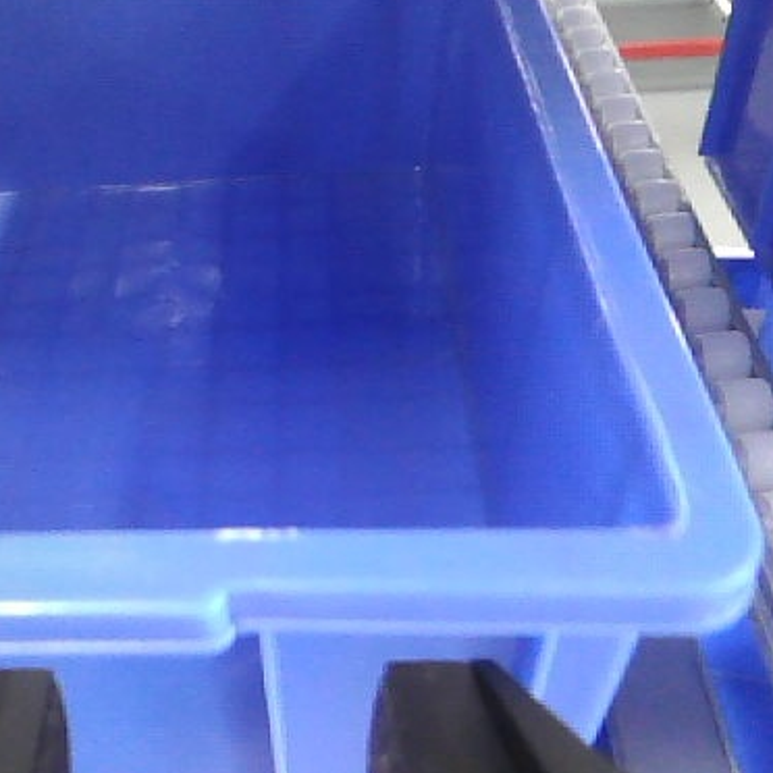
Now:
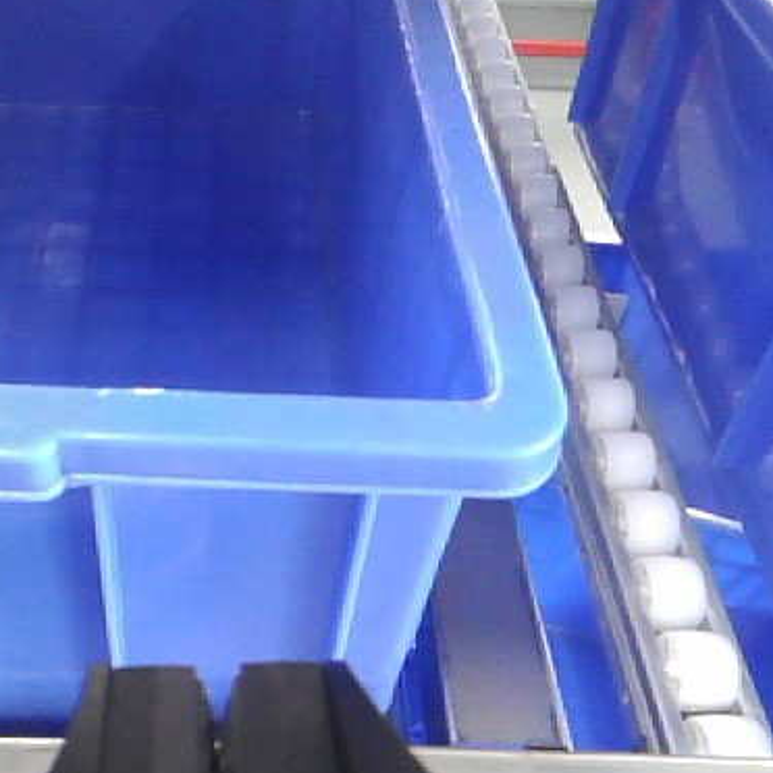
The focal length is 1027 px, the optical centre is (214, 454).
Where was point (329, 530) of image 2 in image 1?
[503, 656]
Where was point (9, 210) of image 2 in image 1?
[133, 293]
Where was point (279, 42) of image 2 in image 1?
[391, 103]
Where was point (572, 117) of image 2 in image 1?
[703, 150]
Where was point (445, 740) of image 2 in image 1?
out of view
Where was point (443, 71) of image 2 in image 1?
[582, 150]
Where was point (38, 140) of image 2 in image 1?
[156, 218]
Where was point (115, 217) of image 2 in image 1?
[236, 292]
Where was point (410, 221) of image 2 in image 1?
[557, 309]
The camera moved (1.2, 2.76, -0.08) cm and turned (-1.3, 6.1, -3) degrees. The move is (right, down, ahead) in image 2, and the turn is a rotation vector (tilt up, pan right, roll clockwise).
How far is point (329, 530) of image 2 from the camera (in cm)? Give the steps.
Match in image 1: (503, 656)
Lens distortion: small
With the camera's turn undone = (503, 656) rotated by (1.3, -6.1, 3) degrees = (377, 639)
Shift in y = 639 - 530 = 109 px
Pixels from centre = 639 - 454 = 185 px
Depth = (focal length * move down - pixels from centre * move ahead) / shift = (1027 * 2.76 - 185 * (-0.08)) / 109 = (2834.52 - (-14.8)) / 109 = 2849.32 / 109 = 26.1 cm
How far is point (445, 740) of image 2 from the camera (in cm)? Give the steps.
Match in image 1: out of view, so can't triangulate
Depth by eye ≈ 34.8 cm
